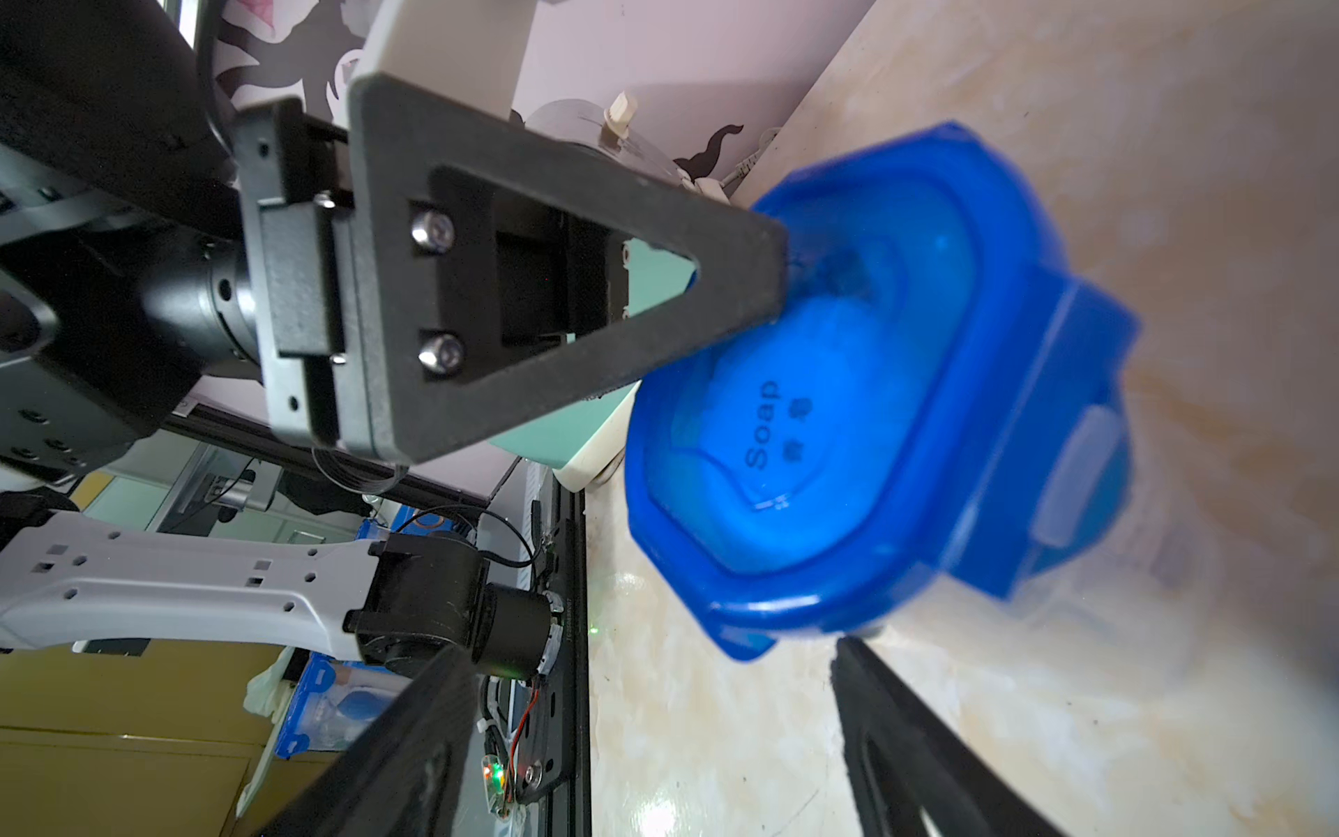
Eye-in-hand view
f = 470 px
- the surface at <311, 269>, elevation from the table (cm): 21.6
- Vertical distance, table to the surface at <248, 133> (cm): 23.5
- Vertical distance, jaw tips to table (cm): 13.3
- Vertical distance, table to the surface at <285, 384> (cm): 21.3
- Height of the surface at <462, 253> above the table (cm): 19.5
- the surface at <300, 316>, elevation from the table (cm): 21.5
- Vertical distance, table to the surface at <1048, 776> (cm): 0.0
